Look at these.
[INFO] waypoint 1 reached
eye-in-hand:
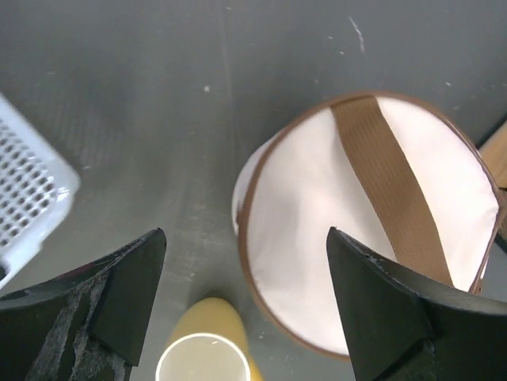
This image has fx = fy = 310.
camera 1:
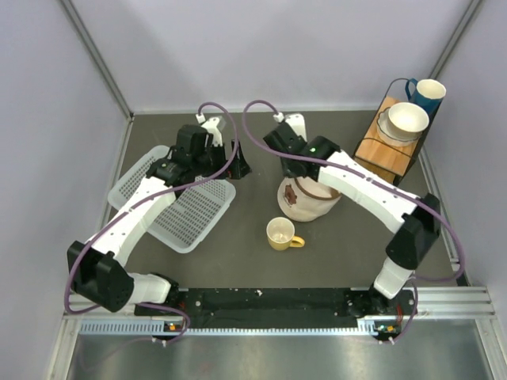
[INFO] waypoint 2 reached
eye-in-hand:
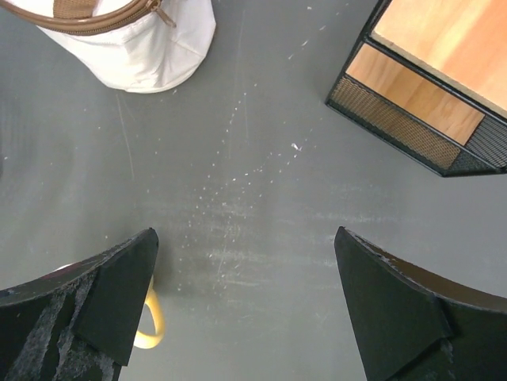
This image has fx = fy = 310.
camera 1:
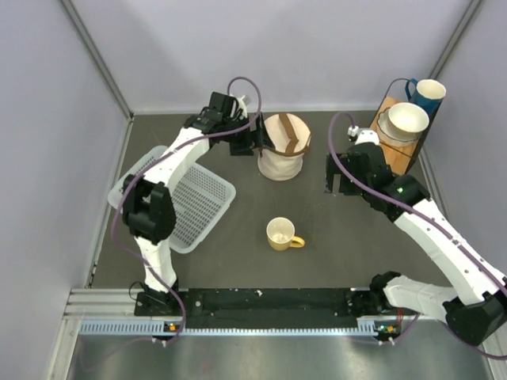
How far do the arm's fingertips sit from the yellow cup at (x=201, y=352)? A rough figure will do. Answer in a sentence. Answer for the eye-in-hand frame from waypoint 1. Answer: The distance from the fingertips to the yellow cup at (x=201, y=352) is 188 mm.
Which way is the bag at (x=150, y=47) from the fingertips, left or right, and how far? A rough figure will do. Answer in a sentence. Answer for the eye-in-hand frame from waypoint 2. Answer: Seen from the wrist camera, the bag at (x=150, y=47) is offset from the fingertips by 84 mm to the left.
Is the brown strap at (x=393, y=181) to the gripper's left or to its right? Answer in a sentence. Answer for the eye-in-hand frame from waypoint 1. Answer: Aligning the TCP with the brown strap at (x=393, y=181) requires a shift to the right.
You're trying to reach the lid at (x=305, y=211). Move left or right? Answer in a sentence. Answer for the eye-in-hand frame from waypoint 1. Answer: To reach the lid at (x=305, y=211), the hand has to go right.
